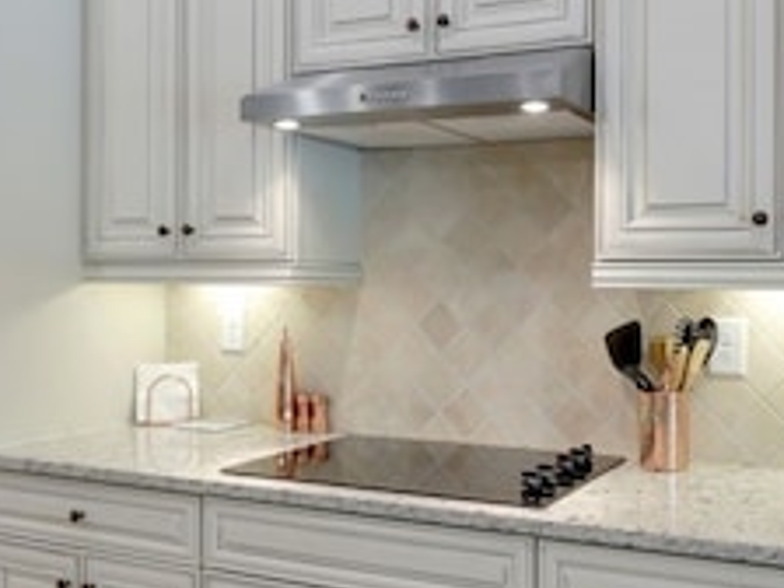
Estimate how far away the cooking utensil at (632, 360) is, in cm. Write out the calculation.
Endpoints: (629, 320), (648, 393)
Actual span ≈ 16.4 cm
Apparent span = √((648 − 629)² + (393 − 320)²) = 75 px
Focal length ≈ 1070 px
Depth = focal length × actual span ÷ apparent span = 1070 × 16.4 ÷ 75 = 234.0 cm
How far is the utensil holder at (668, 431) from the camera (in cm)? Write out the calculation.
Endpoints: (666, 389), (665, 473)
Actual span ≈ 18.1 cm
Apparent span = √((666 − 665)² + (473 − 389)²) = 84 px
Depth = focal length × actual span ÷ apparent span = 1070 × 18.1 ÷ 84 = 230.6 cm
